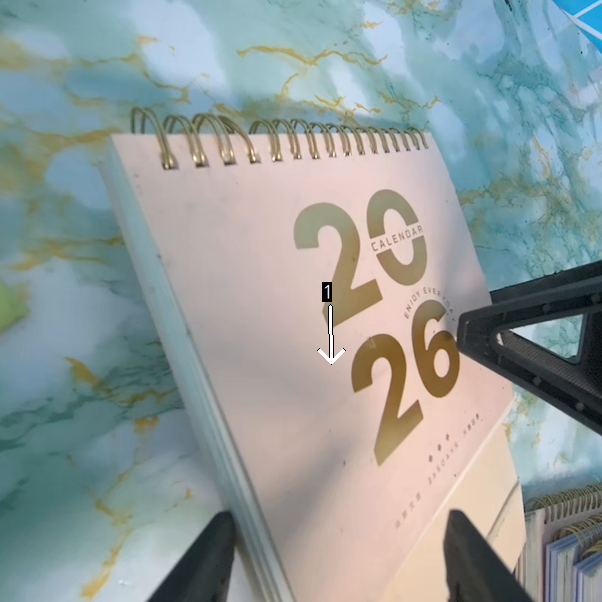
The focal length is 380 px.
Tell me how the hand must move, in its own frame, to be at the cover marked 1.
Left by 0.0cm; up by 2.1cm; forward by 4.0cm
